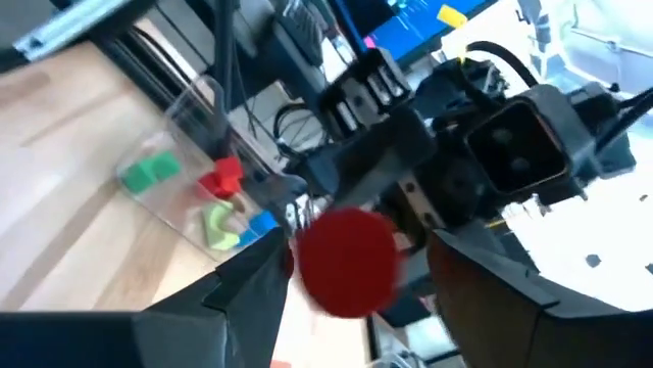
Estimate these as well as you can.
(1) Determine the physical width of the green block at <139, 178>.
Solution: About 0.033 metres across.
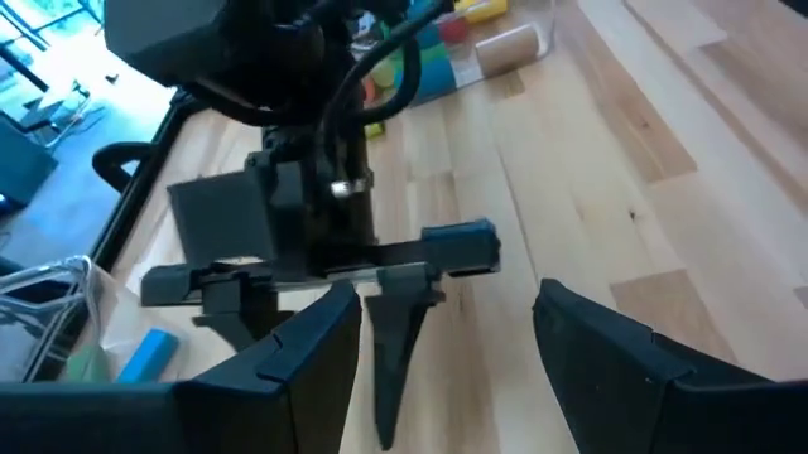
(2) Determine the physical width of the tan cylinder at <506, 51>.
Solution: About 0.037 metres across.
